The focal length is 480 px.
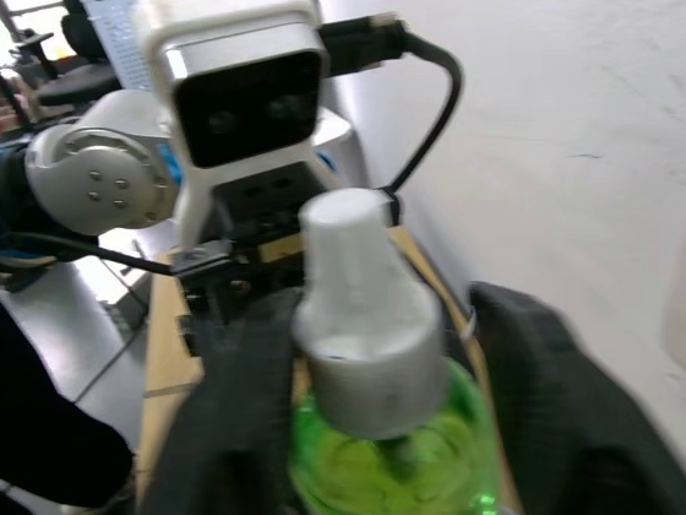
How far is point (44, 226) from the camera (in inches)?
9.53

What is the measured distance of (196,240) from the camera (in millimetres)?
168

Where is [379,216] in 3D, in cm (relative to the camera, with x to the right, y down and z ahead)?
(0.6, -0.7, 7.7)

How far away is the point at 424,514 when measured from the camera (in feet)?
0.299

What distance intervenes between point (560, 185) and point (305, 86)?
0.214 metres

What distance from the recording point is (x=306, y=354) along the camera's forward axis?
85 millimetres

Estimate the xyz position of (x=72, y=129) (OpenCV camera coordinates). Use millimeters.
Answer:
(-127, -60, 221)

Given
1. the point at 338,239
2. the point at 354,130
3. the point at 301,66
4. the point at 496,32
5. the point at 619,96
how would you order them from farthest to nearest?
the point at 354,130
the point at 496,32
the point at 619,96
the point at 301,66
the point at 338,239

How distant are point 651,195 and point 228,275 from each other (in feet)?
0.652

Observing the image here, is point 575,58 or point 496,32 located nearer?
point 575,58

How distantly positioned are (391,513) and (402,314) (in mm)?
40

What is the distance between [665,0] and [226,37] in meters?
0.185

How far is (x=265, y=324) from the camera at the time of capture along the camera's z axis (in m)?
0.078

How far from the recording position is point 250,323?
0.079 metres

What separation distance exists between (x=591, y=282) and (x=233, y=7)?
0.833 feet

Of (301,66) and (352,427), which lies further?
(301,66)

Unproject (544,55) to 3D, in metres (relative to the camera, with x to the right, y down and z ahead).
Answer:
(0.118, -0.117, 0.271)

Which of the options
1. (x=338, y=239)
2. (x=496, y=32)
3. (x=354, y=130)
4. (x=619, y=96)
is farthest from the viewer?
(x=354, y=130)

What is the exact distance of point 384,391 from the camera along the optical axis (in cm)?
8.4

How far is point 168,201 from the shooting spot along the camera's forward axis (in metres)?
0.238

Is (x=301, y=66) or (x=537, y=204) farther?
(x=537, y=204)

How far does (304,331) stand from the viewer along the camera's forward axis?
0.277ft
